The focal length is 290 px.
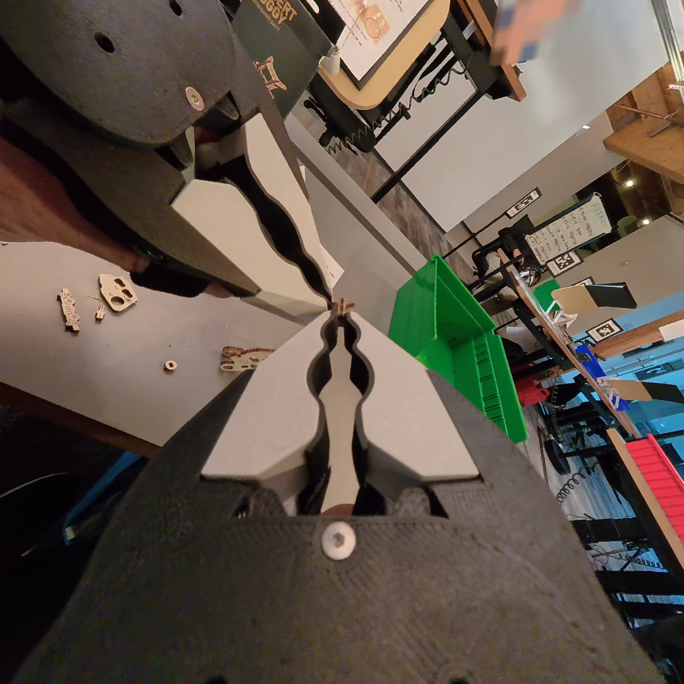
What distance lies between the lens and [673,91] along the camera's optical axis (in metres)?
4.153

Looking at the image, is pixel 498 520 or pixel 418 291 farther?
pixel 418 291

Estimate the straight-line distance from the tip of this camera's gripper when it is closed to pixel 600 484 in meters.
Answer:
5.789

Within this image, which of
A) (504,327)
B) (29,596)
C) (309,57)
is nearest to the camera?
(29,596)

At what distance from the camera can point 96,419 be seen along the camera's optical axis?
17.4 centimetres

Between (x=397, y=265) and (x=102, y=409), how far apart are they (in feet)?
1.986

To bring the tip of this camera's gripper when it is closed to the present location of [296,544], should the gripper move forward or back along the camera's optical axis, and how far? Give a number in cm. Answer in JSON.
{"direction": "back", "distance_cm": 10.4}

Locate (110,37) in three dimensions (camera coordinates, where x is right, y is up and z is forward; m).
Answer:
(-0.058, 0.076, 0.072)

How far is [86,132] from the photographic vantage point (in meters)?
0.071

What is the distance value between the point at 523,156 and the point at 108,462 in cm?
535.4

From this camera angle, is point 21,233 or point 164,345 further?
point 164,345

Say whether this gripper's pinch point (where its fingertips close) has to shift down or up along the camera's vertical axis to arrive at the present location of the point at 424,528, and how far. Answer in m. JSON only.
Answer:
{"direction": "down", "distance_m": 0.048}

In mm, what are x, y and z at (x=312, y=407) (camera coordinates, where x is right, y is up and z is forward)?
(-8, -18, 80)

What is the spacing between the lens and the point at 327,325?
12.0 centimetres

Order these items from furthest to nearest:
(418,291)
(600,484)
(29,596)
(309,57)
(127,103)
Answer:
(600,484) > (418,291) > (309,57) > (29,596) > (127,103)

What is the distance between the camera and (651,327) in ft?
11.291

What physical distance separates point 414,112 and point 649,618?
18.313 feet

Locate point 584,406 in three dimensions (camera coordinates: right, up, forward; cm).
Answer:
(294.0, -78.3, 347.5)

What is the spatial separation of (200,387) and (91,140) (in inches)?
7.23

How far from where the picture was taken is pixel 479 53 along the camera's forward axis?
132.0cm

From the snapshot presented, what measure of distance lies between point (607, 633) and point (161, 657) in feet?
0.209

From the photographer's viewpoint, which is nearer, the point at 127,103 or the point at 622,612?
the point at 127,103

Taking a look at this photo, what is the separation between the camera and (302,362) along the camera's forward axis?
97 mm

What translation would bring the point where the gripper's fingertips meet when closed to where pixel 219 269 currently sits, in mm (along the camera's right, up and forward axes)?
(-44, 11, -51)

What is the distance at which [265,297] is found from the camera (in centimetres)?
12.2

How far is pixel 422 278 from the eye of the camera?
51.3 cm

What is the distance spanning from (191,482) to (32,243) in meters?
0.243
